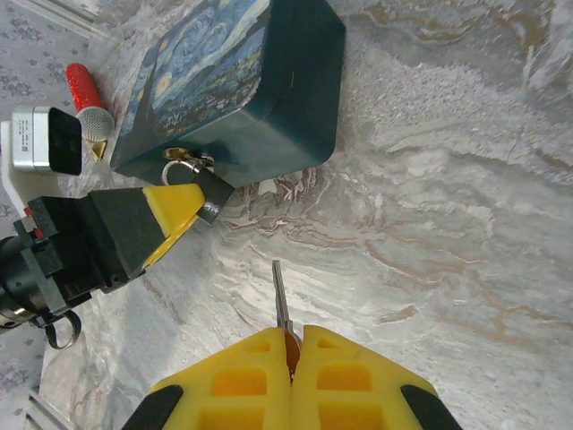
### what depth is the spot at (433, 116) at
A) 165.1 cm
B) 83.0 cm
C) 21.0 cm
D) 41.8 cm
C

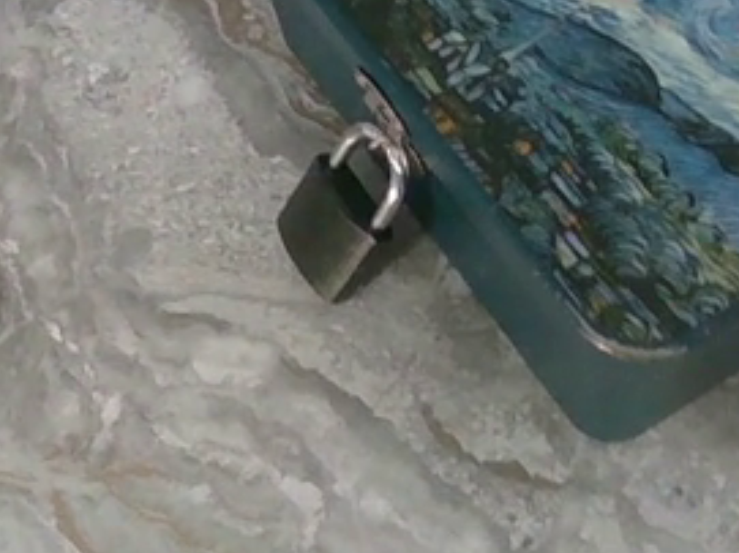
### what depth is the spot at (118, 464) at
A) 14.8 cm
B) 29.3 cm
B

